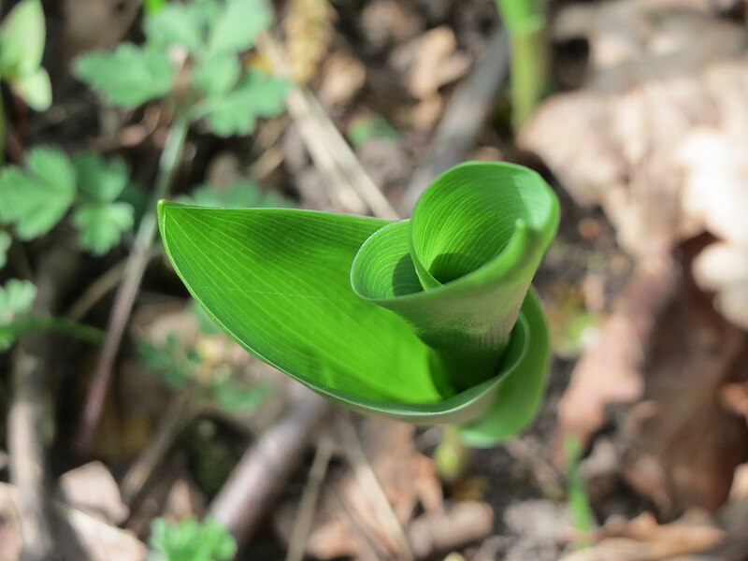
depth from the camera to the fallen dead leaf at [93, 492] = 241 mm
